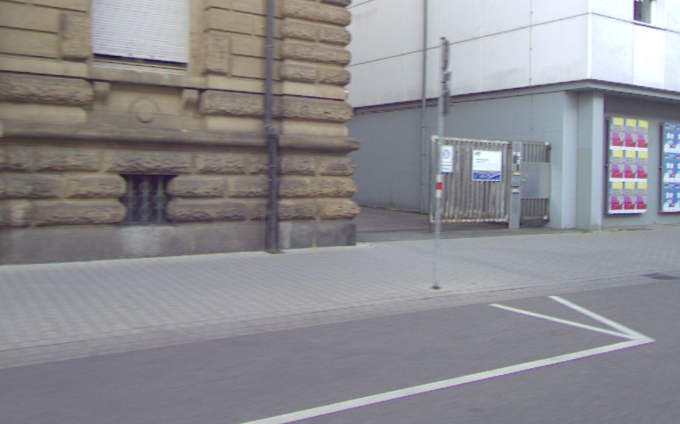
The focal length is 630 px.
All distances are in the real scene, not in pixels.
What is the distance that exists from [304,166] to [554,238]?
5.83 metres

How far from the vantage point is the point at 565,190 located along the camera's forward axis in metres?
17.0

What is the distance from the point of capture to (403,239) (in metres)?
12.4

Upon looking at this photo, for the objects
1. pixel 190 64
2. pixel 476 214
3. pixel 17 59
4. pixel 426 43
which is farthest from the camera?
pixel 426 43

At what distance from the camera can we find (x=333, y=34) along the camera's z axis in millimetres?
11560

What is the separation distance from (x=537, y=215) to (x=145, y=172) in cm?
1113

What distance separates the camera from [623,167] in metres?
18.2

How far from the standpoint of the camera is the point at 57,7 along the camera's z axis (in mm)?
8960

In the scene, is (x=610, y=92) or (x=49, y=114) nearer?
(x=49, y=114)

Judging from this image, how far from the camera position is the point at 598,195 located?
58.5ft

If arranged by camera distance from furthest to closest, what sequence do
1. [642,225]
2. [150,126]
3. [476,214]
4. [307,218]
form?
[642,225] → [476,214] → [307,218] → [150,126]

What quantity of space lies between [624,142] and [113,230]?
14.4 meters

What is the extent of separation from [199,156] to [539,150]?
10.2m

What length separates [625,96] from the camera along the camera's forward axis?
60.1 ft

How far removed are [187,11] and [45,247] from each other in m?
4.51

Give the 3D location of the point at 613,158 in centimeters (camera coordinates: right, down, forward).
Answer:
(751, -147, 1788)

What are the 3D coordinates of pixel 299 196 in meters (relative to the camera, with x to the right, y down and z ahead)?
(-0.75, -0.27, 11.34)

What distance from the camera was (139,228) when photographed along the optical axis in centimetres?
978

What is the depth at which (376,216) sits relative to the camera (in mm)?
16852

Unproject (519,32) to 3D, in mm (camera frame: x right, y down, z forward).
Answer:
(4905, -4747, 17352)

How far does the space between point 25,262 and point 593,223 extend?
45.1ft

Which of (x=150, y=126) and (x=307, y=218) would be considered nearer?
(x=150, y=126)

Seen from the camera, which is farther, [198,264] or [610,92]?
[610,92]
